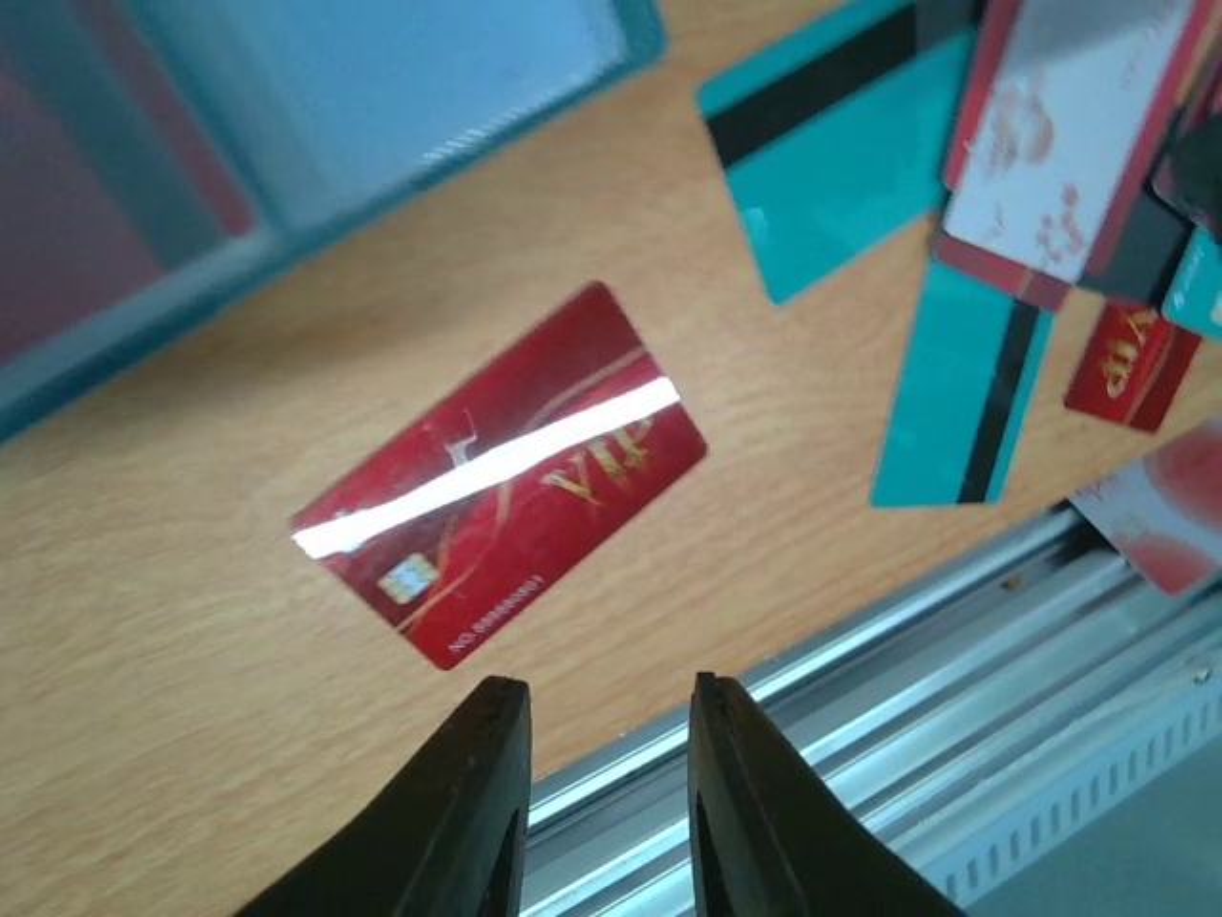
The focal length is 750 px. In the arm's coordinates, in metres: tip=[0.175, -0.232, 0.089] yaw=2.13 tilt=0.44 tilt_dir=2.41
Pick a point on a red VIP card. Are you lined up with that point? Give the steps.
Red VIP card: pixel (482, 505)
Spot straight below the gripper: (461, 494)
Error right in the image ≈ 0.005 m
Error up in the image ≈ -0.004 m
Image right, in the arm's axes = (cos(yaw), sin(yaw)) = (cos(2.13), sin(2.13)) = (-0.531, 0.848)
Image up, in the arm's axes = (-sin(yaw), cos(yaw)) = (-0.848, -0.531)
Move = error right × image right + error up × image up = 0.005 × (-0.531, 0.848) + (-0.004) × (-0.848, -0.531) = (0.001, 0.006) m
Target = tip + move = (0.175, -0.232) + (0.001, 0.006) = (0.176, -0.226) m
Distance to move = √(0.001² + 0.006²) = 0.006 m
Lined up (within 0.02 m)? 0.006 < 0.02, so yes
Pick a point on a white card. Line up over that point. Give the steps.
White card: pixel (1083, 62)
Spot straight below the gripper: (461, 494)
Error right in the image ≈ 0.161 m
Error up in the image ≈ 0.096 m
Image right, in the arm's axes = (cos(yaw), sin(yaw)) = (cos(2.13), sin(2.13)) = (-0.531, 0.848)
Image up, in the arm's axes = (-sin(yaw), cos(yaw)) = (-0.848, -0.531)
Move = error right × image right + error up × image up = 0.161 × (-0.531, 0.848) + 0.096 × (-0.848, -0.531) = (-0.167, 0.086) m
Target = tip + move = (0.175, -0.232) + (-0.167, 0.086) = (0.008, -0.146) m
Distance to move = √((-0.167)² + 0.086²) = 0.188 m
Lined up already (within 0.02 m)? 0.188 ≥ 0.02, so no
